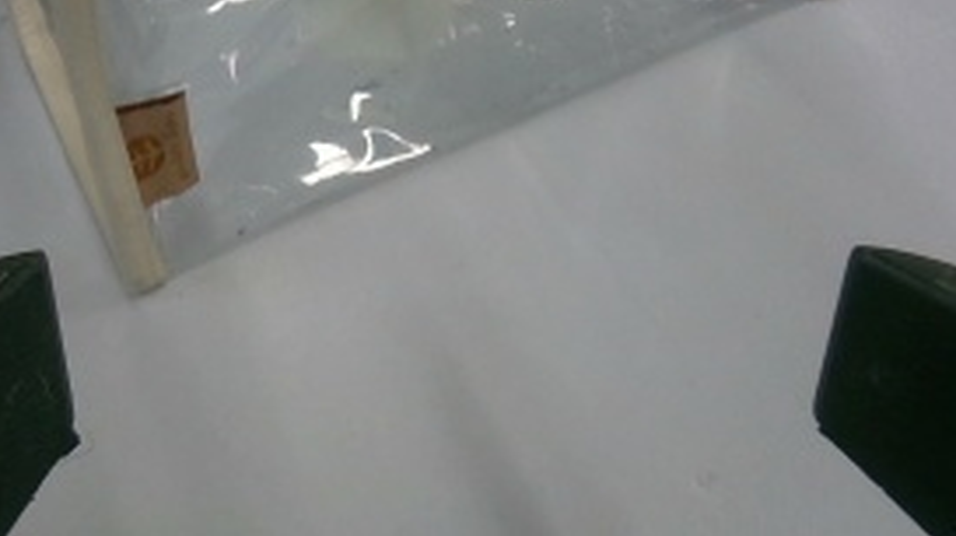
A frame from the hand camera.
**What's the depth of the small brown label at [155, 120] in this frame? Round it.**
Roughly 18cm

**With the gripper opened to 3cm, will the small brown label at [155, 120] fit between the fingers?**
Yes

